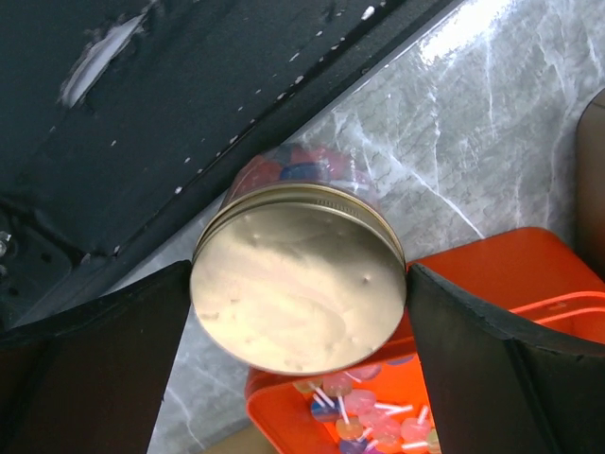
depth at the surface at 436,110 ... 169 mm
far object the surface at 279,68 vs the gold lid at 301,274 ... the surface at 279,68
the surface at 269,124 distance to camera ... 175 mm
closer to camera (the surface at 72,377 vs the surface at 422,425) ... the surface at 72,377
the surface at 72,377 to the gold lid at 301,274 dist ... 71 mm
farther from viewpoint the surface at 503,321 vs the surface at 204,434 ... the surface at 204,434
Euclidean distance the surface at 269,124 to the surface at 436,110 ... 77 mm
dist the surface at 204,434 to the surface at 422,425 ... 177 mm
